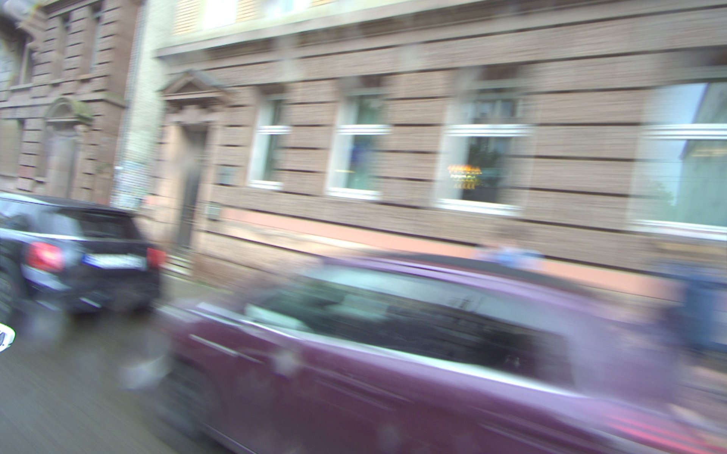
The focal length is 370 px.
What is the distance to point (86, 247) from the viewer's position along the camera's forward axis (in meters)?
4.27

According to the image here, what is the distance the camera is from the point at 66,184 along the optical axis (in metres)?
11.9

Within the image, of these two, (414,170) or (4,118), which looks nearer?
(414,170)

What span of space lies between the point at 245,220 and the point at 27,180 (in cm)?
1098

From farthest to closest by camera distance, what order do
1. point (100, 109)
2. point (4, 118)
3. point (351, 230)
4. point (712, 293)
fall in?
point (4, 118) > point (100, 109) > point (351, 230) > point (712, 293)

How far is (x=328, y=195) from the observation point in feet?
22.1

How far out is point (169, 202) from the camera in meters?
8.69

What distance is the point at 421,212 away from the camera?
546 cm

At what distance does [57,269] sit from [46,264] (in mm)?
172

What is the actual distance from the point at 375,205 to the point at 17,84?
1739 cm

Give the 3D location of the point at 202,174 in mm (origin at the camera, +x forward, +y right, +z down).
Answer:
(8623, -3770, -1391)

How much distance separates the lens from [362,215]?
595 centimetres

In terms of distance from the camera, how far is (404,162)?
5.64 metres

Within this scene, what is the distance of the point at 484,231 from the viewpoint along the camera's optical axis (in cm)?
499

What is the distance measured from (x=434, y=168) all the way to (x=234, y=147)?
4.40 metres

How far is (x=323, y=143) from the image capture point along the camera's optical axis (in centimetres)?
647

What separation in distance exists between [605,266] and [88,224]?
6823mm

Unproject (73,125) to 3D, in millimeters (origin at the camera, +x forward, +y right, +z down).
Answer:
(11089, -8659, -3194)

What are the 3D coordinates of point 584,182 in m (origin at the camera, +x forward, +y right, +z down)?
(4.45, 2.62, -0.63)

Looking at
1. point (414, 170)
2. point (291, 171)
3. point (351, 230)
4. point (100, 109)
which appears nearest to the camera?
point (414, 170)

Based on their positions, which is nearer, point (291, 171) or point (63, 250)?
point (63, 250)

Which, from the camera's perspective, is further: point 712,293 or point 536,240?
point 536,240

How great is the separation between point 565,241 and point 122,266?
5.40 meters
